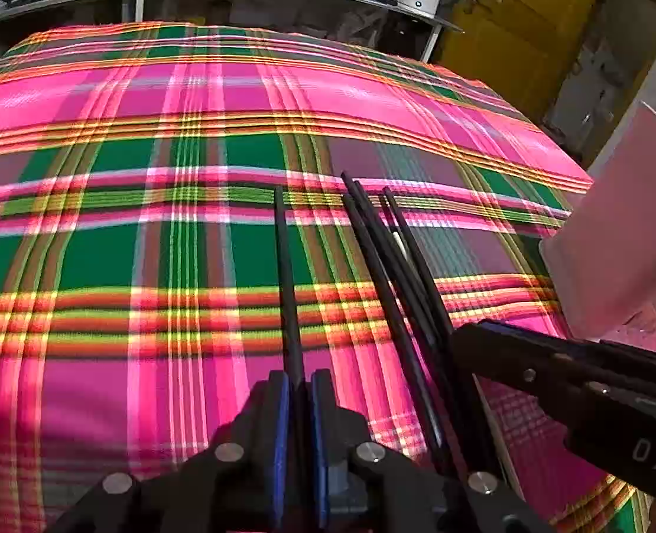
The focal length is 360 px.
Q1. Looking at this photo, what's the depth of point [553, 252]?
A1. ~22.8 cm

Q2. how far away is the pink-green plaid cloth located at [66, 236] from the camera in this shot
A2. ~13.4 cm

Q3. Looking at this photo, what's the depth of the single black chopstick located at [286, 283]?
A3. ~15.3 cm

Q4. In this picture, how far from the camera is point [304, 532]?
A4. ~9.3 cm

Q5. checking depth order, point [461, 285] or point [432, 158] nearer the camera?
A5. point [461, 285]

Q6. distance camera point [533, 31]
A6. ~123.2 cm

